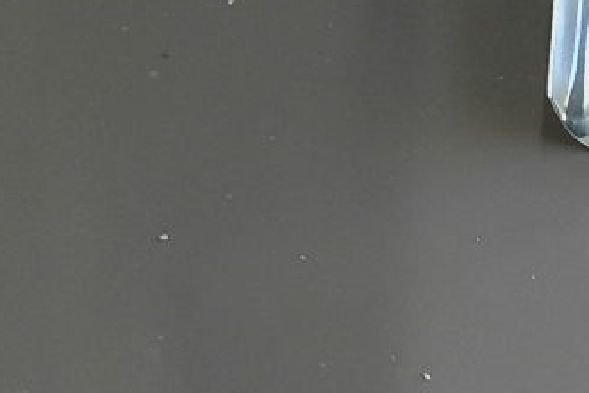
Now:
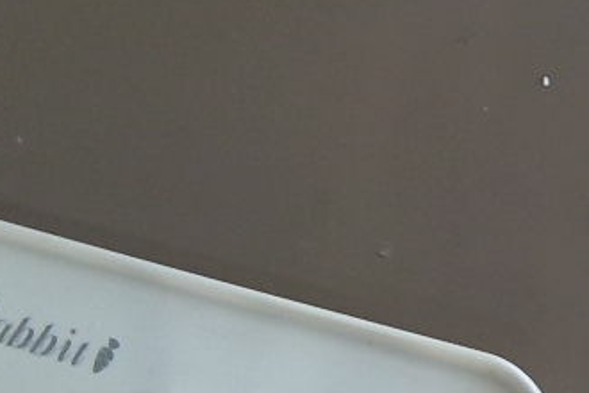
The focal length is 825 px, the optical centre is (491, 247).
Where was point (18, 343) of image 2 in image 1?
out of view
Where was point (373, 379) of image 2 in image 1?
out of view
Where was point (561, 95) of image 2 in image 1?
out of view
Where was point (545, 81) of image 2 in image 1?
out of view
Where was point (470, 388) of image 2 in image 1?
out of view
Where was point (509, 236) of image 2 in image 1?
out of view
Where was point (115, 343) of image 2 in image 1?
out of view
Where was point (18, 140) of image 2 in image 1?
out of view
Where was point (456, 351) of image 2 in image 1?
out of view
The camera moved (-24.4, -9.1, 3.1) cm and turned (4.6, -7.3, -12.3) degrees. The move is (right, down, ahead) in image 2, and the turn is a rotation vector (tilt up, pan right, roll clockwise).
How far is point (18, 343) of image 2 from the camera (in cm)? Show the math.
Same point in image 1: out of view, so can't triangulate
Estimated depth ≈ 35.9 cm
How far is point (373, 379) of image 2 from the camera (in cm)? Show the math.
Same point in image 1: out of view, so can't triangulate
Estimated depth ≈ 33.7 cm
